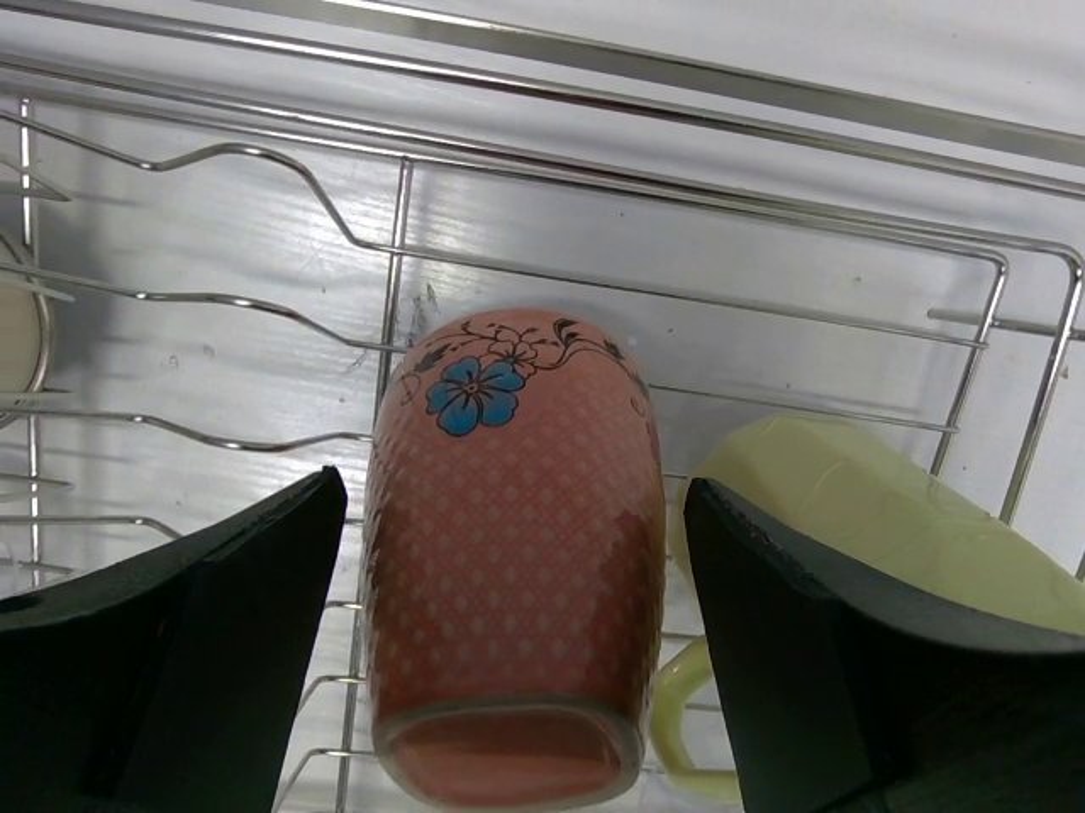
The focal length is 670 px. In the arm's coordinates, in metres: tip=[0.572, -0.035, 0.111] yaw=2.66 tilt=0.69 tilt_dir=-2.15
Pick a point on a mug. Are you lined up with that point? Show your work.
Mug: at (517, 507)
Where the gripper would land if lowered vertically: (513, 489)
Gap right in the image ~ 0.001 m
Gap up in the image ~ 0.003 m
Image right, in the arm's axes = (cos(yaw), sin(yaw)) = (cos(2.66), sin(2.66)) = (-0.886, 0.463)
Image up, in the arm's axes = (-sin(yaw), cos(yaw)) = (-0.463, -0.886)
Move = gap right * image right + gap up * image up = 0.001 * (-0.886, 0.463) + 0.003 * (-0.463, -0.886) = (-0.002, -0.002) m
New position = tip + move = (0.572, -0.035) + (-0.002, -0.002) = (0.570, -0.037) m
Distance to move = sqrt((-0.002)**2 + (-0.002)**2) = 0.003 m
Lined up (within 0.02 m)? 0.003 < 0.02, so yes
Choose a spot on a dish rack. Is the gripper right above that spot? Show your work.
Dish rack: at (322, 232)
Where the gripper would land if lowered vertically: (513, 489)
Gap right in the image ~ -0.061 m
Gap up in the image ~ 0.061 m
Image right, in the arm's axes = (cos(yaw), sin(yaw)) = (cos(2.66), sin(2.66)) = (-0.886, 0.463)
Image up, in the arm's axes = (-sin(yaw), cos(yaw)) = (-0.463, -0.886)
Move = gap right * image right + gap up * image up = -0.061 * (-0.886, 0.463) + 0.061 * (-0.463, -0.886) = (0.026, -0.082) m
New position = tip + move = (0.572, -0.035) + (0.026, -0.082) = (0.598, -0.117) m
Distance to move = sqrt(0.026**2 + (-0.082)**2) = 0.086 m
Lined up (within 0.02 m)? 0.086 >= 0.02, so no
